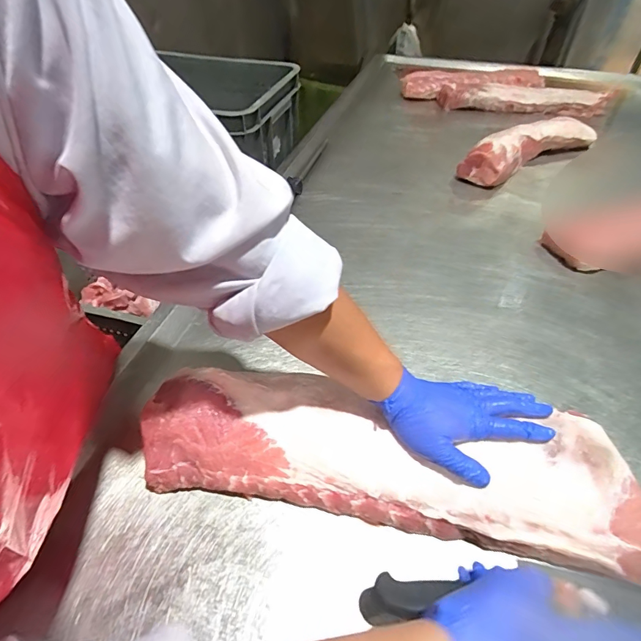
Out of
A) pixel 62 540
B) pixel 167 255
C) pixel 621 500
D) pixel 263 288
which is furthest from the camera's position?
pixel 62 540

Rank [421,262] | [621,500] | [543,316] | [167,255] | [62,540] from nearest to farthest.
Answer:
[167,255], [621,500], [62,540], [543,316], [421,262]

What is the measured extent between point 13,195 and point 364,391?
318 millimetres

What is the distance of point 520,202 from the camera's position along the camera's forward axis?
0.92 metres

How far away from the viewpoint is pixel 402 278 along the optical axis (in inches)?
28.10

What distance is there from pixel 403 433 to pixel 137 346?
1.252ft

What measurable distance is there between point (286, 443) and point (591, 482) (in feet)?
0.99

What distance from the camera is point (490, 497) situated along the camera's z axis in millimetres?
397

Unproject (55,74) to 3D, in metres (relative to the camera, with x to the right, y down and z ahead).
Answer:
(-0.131, -0.121, 0.199)

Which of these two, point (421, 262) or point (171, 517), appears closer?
point (171, 517)

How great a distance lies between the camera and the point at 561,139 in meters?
1.05

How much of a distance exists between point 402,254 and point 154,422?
520 mm

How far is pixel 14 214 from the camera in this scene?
22.0cm

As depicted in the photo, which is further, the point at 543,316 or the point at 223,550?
the point at 543,316

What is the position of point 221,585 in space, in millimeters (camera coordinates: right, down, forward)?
(-94, 250, 382)

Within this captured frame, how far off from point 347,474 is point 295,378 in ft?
0.41

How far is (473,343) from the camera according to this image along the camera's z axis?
2.001 ft

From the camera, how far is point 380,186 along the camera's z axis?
3.079 ft

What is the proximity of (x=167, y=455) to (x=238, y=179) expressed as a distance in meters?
0.29

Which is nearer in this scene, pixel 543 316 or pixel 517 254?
pixel 543 316

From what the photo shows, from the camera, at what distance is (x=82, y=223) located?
0.797 feet

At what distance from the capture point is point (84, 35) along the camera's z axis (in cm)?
19.6

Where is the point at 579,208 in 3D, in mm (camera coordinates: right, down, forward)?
(563, -244, 878)
